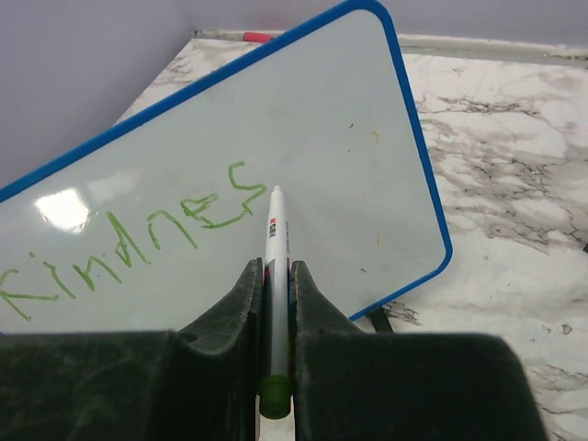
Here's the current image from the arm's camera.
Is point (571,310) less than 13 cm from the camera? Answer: no
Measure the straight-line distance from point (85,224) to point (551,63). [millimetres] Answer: Estimated: 481 mm.
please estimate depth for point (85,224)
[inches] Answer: Maybe 8.0 in.
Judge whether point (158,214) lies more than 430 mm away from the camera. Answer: no
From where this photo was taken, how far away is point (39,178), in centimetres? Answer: 18.7 cm or so.
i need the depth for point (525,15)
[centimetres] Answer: 40.3 cm or so.
